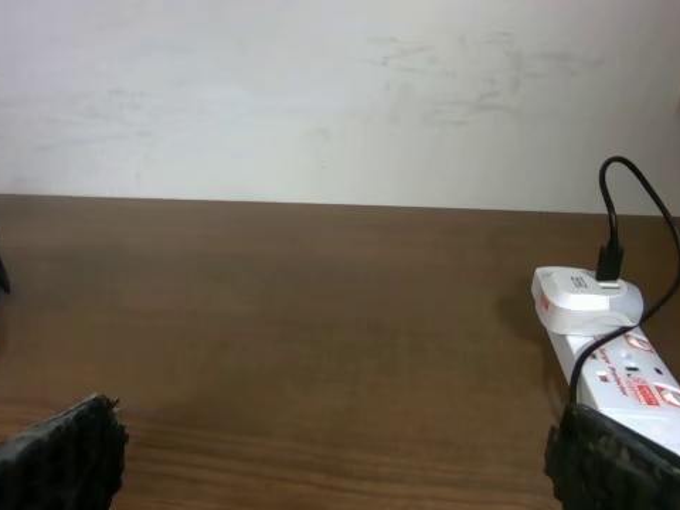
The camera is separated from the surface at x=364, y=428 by 12 in.
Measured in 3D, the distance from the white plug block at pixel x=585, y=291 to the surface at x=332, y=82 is 15 in.
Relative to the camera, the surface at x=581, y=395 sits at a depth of 12 in.
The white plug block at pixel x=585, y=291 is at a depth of 13 in.
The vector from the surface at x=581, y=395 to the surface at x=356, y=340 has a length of 7 in.
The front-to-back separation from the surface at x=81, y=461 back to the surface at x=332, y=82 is 19 in.
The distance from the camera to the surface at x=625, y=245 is 20 in.
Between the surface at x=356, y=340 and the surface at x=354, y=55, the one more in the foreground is the surface at x=356, y=340.
